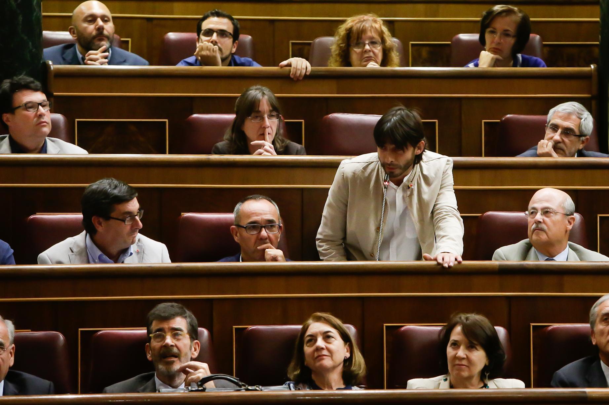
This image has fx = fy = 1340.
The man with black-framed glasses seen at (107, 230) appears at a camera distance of 4.68 m.
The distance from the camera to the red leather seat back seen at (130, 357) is 4.30 m.
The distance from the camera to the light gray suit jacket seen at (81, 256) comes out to 4.66 m.
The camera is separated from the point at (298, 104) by 5.76 m.
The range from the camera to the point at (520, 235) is 4.91 m.
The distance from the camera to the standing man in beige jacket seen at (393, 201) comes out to 4.77 m.
